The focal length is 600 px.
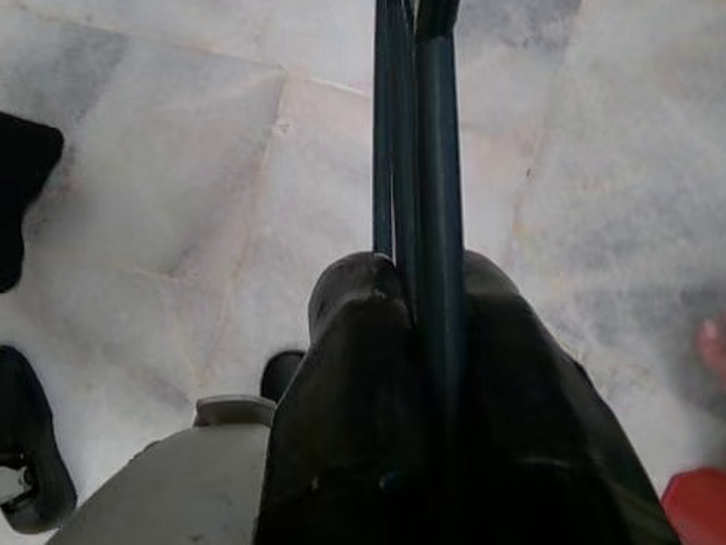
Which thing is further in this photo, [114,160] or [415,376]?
[114,160]

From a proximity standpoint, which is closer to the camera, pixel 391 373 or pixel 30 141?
pixel 391 373

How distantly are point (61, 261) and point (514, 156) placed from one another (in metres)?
0.487

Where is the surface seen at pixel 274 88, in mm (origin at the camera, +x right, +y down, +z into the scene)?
(-92, -195, 609)

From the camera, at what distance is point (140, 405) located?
60.7 centimetres

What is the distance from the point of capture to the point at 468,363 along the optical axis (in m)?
0.068

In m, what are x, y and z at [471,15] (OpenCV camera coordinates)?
(0.115, -0.271, 0.614)

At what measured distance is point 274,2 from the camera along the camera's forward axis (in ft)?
1.993

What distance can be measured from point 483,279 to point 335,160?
0.547 metres

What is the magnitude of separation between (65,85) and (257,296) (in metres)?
0.305

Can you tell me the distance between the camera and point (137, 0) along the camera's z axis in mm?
602

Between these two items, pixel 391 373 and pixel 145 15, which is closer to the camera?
pixel 391 373

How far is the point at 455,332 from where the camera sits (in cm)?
6.9

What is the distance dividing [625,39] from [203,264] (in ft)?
1.657

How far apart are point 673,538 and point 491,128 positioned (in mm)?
598

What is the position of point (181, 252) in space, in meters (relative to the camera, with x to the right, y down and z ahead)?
(-0.188, -0.021, 0.607)

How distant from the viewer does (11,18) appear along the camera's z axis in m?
0.596

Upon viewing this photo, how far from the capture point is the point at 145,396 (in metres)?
0.608

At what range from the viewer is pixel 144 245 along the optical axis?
23.82 inches

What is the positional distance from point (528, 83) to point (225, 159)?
32.7 cm

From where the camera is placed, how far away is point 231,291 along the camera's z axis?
61.1 centimetres
